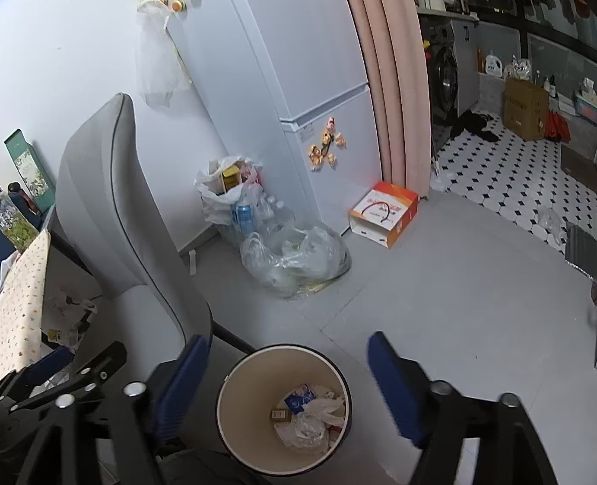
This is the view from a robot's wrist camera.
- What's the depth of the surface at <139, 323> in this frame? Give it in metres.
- About 0.549 metres
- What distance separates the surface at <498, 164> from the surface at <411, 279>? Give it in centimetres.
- About 110.1 centimetres
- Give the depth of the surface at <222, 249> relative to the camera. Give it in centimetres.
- About 132.2 centimetres
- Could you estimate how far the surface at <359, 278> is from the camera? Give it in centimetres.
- About 100.2 centimetres
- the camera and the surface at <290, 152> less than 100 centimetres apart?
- Yes
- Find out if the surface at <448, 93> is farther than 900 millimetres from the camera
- Yes
